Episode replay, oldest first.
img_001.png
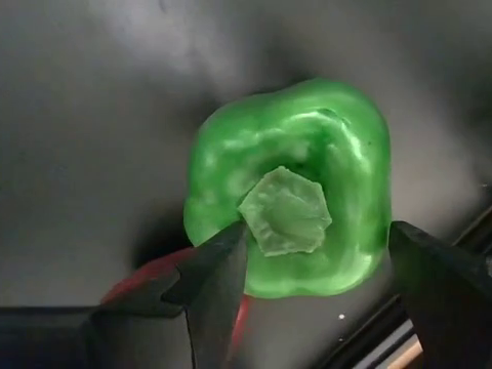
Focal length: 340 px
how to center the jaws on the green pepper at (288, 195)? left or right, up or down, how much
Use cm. Left: 1.3 centimeters, up: 1.5 centimeters
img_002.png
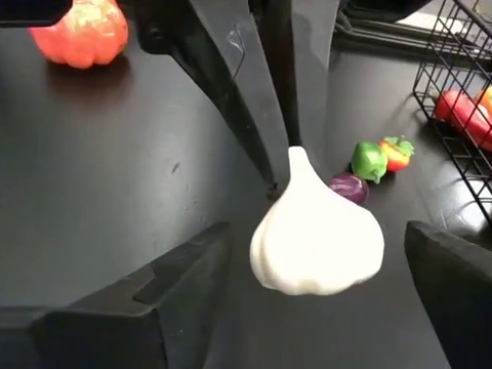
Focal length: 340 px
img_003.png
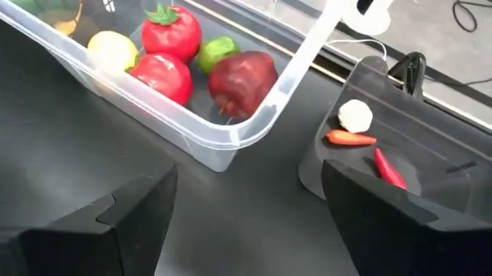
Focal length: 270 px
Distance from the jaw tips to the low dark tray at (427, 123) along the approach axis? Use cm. 18.2 centimeters
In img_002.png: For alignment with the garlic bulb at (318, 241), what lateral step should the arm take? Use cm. Left: 0.4 centimeters
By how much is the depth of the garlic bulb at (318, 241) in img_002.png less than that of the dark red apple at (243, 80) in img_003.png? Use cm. 17.4 centimeters
